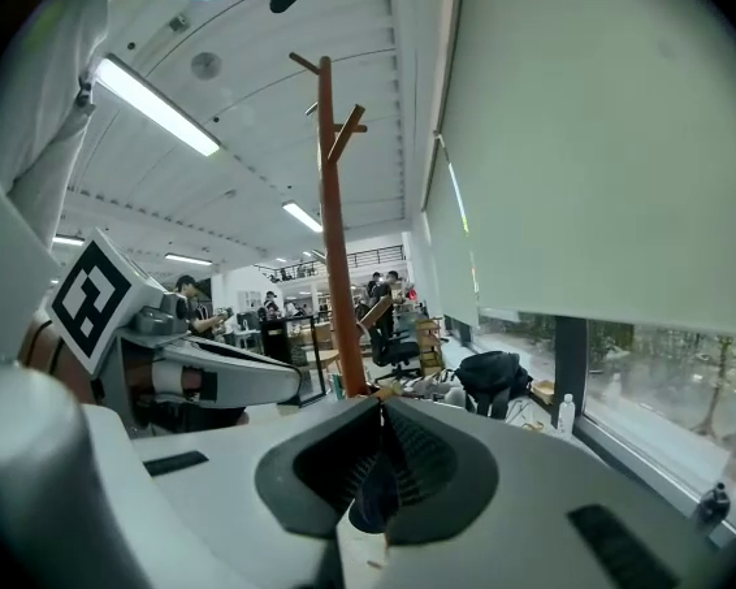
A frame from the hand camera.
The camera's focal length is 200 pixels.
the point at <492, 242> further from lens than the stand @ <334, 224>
yes
